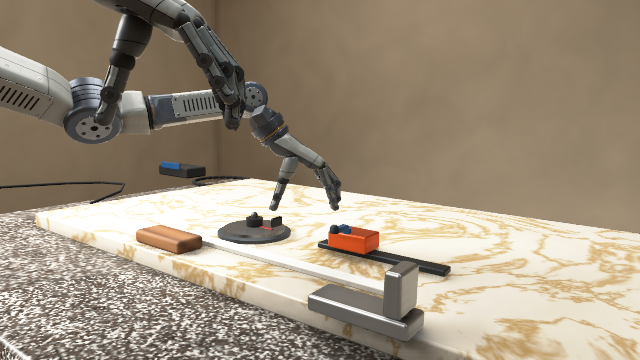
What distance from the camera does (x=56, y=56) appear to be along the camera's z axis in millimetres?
2817

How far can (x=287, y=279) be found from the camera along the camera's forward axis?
0.765 metres

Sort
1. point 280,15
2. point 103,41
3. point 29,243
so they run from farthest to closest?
point 280,15 > point 103,41 > point 29,243

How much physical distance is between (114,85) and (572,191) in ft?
8.376

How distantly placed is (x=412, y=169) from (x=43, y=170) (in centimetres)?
240.5

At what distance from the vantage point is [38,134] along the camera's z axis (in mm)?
2779

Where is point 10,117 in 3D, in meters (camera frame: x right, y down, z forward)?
(-1.868, -0.377, 2.643)

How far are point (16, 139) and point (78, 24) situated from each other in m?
0.855

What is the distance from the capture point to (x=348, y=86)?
3140 mm

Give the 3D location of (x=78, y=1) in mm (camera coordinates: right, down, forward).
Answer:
(-1594, -1178, 2891)

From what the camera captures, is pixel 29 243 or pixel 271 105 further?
pixel 271 105

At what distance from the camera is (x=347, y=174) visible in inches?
127.17

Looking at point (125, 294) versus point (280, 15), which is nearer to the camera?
point (125, 294)

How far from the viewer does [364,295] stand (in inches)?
25.25

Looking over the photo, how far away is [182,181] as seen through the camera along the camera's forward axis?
372.7cm

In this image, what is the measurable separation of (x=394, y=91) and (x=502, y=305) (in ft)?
7.895

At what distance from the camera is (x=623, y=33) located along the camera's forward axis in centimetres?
219.7

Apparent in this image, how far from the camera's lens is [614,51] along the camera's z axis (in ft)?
7.306

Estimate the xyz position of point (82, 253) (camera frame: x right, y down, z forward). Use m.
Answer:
(-0.541, 0.168, 0.998)

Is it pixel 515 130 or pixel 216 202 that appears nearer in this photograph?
pixel 216 202

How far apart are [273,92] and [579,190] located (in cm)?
226.7

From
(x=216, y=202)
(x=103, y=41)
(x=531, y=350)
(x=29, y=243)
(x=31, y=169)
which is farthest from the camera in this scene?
(x=103, y=41)

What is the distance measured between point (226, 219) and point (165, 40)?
108.36 inches
